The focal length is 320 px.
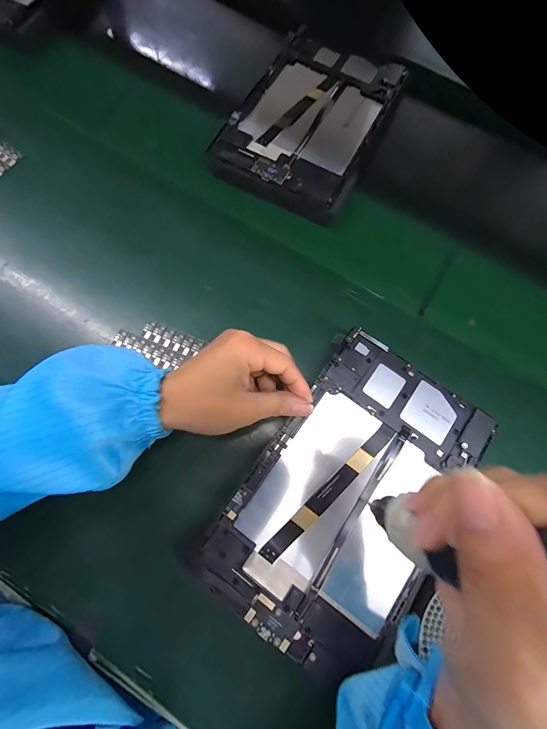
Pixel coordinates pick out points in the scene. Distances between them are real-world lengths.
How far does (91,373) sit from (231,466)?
141 millimetres

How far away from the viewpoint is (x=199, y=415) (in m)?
0.22

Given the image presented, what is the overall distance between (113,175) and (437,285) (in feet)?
1.30

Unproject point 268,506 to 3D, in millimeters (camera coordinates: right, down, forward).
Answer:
(-4, 113, 252)

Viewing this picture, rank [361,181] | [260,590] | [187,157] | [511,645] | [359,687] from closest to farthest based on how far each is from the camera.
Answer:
1. [511,645]
2. [359,687]
3. [260,590]
4. [361,181]
5. [187,157]

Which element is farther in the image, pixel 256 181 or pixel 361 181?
pixel 361 181

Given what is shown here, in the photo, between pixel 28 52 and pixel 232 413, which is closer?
pixel 232 413

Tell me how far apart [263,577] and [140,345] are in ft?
0.73

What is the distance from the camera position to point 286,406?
24.9cm

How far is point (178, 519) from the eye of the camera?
27.6 centimetres

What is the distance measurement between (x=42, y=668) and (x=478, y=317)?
1.509ft

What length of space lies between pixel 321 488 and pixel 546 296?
1.088 ft

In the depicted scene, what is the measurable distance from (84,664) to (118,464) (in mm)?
158

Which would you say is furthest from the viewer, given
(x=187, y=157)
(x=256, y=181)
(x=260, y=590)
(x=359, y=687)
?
(x=187, y=157)

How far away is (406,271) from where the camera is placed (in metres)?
0.34

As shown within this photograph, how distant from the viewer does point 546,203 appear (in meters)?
0.74

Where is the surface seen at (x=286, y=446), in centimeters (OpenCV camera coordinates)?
(1.1, 6.9, 26.5)

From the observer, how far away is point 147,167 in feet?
1.30

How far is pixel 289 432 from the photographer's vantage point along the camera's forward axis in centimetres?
26.8

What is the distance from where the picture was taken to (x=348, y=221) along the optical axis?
34.1 centimetres

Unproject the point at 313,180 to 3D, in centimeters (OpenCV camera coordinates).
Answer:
(4.3, -19.6, 34.0)

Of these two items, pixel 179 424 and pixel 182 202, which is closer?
pixel 179 424

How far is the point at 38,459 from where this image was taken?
19.9 cm
